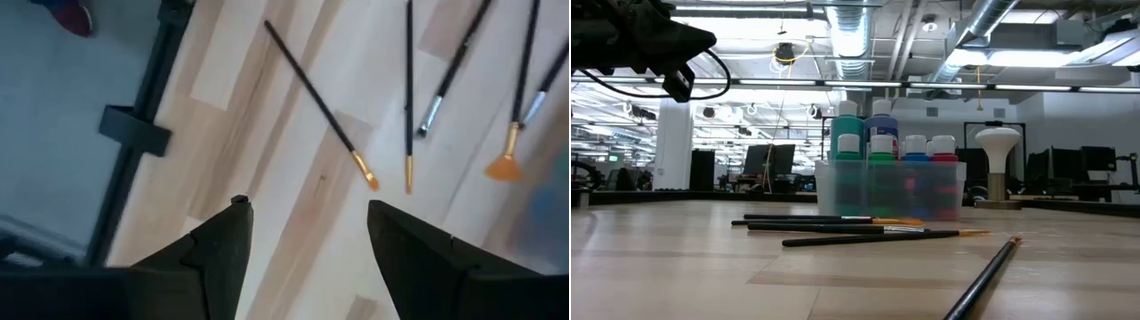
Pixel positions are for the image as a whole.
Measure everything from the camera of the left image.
1. how much do we translate the arm in the plane normal to the approach direction to target the dark paintbrush @ (320, 102)
Answer in a sentence.
The planar move that aligns the end effector with the dark paintbrush @ (320, 102) is 2.0 centimeters to the right and 1.6 centimeters up.
2. how far in front of the tool tip is the dark paintbrush @ (320, 102), along the approach
Answer in a sentence.
The forward offset of the dark paintbrush @ (320, 102) from the gripper's fingertips along the tool axis is 15.3 centimeters.
